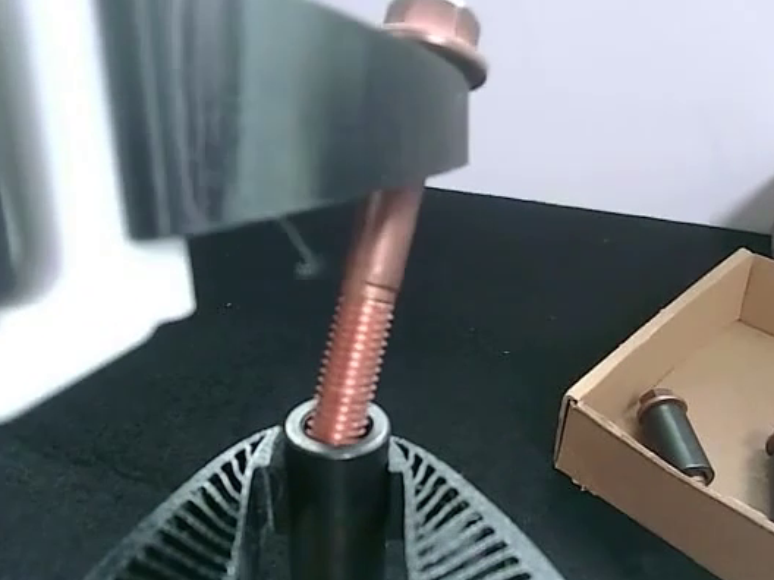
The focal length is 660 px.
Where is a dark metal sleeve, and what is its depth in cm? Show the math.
Pixel: (336, 485)
Edges: (288, 503), (387, 503)
Apparent span = 387 - 288 = 99 px
True span ~ 1.8 cm
Depth = focal length * true span / apparent span = 660 * 1.8 / 99 = 12.0 cm
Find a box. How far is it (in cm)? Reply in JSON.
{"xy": [736, 346], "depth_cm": 33.4}
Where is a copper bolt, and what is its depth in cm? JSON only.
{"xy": [352, 393], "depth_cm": 11.4}
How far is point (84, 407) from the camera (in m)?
0.34
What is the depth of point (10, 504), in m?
0.29
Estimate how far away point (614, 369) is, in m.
0.27
